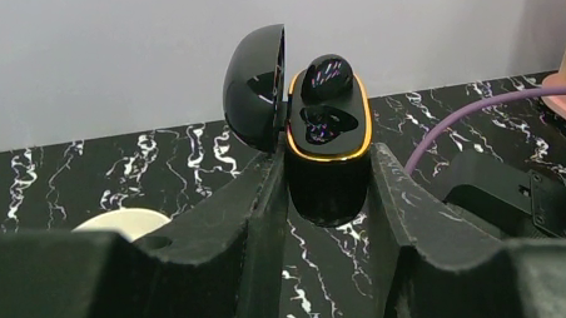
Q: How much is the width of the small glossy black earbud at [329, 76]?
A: 1.4 cm
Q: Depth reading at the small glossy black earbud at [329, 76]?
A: 14.6 cm
